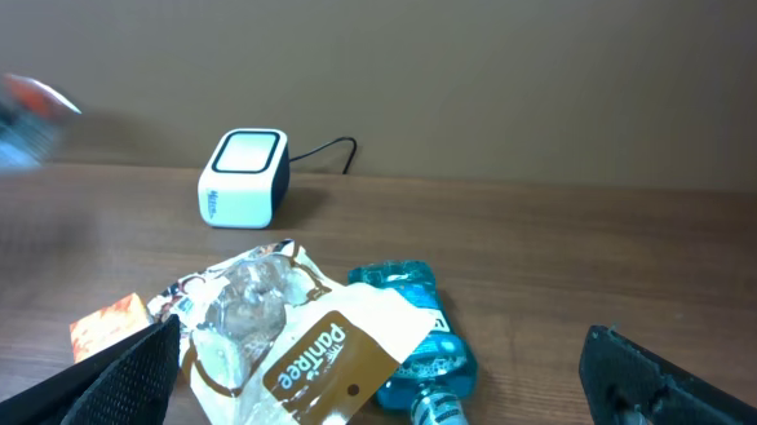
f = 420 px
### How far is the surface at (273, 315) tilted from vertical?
78 degrees

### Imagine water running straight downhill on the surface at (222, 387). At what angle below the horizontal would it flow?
43 degrees

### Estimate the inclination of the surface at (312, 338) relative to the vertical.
77 degrees

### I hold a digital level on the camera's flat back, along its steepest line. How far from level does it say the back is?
61 degrees

